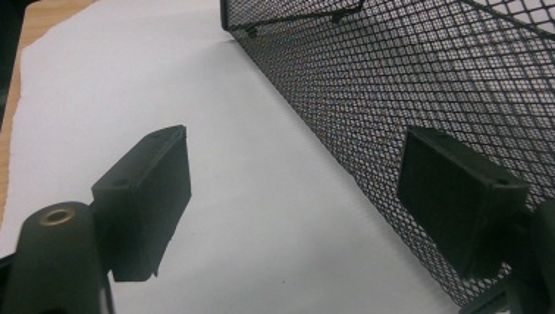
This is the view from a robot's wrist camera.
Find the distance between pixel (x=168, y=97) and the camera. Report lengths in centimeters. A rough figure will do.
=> 26
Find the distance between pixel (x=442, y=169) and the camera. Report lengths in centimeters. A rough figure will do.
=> 9
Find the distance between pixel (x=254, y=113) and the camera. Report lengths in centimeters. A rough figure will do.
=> 25
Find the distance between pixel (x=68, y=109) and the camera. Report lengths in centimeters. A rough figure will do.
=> 24
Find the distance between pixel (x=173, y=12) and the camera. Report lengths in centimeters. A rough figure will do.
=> 38
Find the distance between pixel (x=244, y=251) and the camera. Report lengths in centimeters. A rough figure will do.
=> 16
